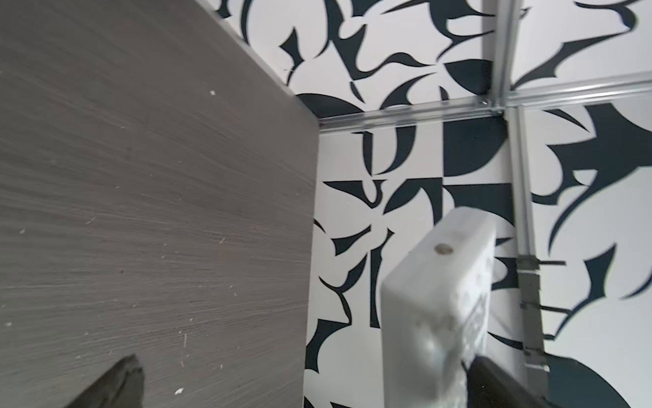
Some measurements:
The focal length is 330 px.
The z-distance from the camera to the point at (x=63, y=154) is 29.8 cm.
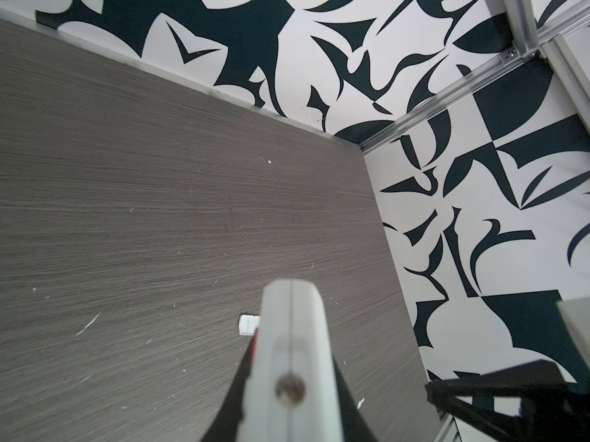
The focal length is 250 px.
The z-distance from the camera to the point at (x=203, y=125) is 41.2 cm.
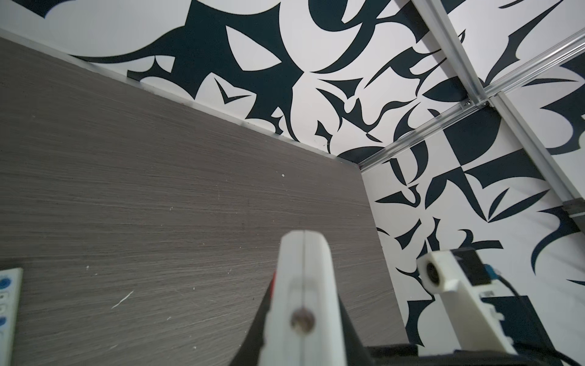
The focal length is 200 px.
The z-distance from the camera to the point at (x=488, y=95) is 57.7 cm.
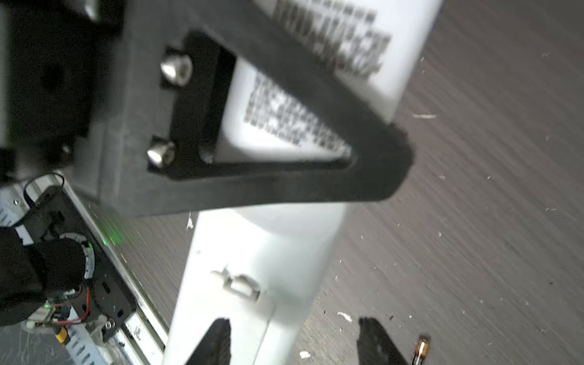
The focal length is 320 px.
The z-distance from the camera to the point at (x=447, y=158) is 32.4 cm.
